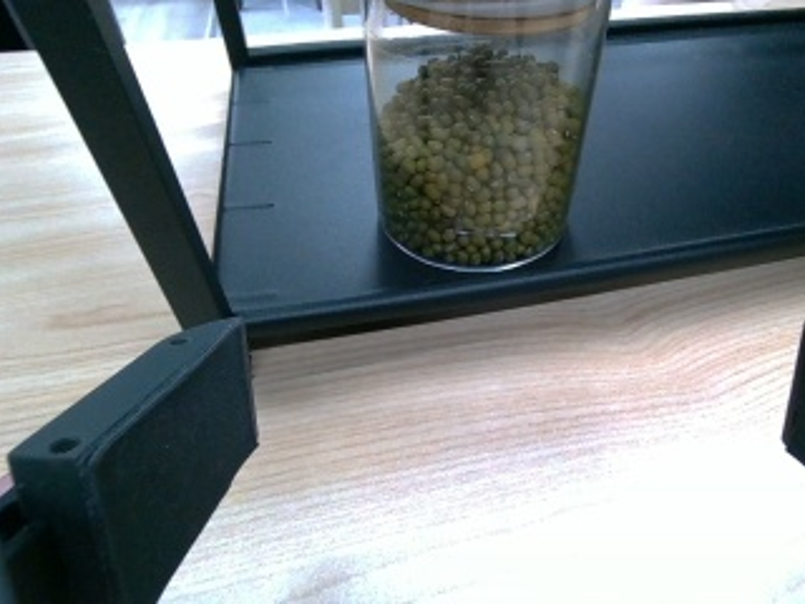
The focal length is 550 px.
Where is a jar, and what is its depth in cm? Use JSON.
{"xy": [481, 64], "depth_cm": 12.8}
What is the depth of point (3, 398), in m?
0.14
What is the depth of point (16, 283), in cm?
17.5
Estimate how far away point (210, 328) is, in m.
0.08
